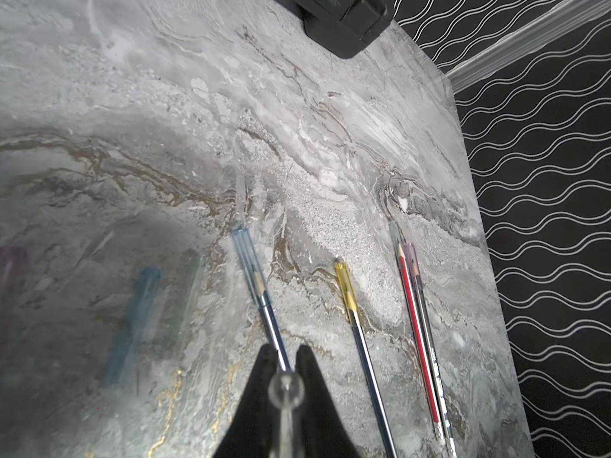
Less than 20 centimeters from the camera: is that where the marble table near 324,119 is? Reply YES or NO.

NO

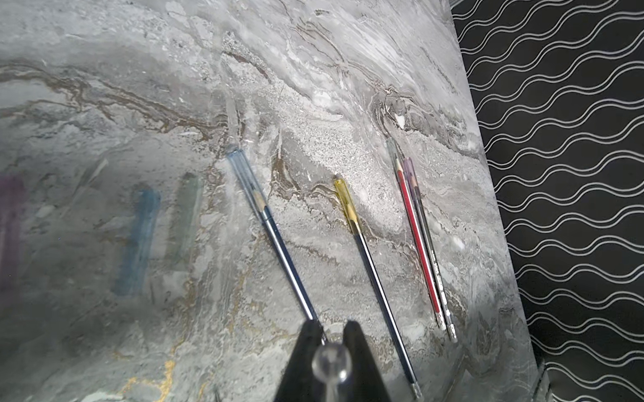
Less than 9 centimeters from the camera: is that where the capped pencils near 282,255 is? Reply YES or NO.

NO

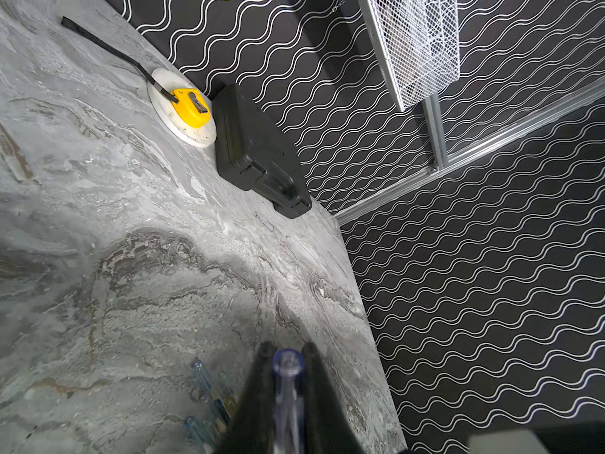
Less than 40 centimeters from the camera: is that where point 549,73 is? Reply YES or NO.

NO

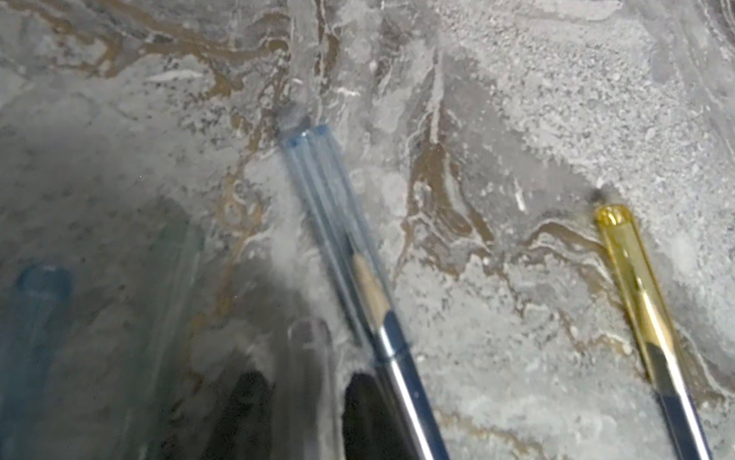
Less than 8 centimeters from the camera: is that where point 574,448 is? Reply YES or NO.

NO

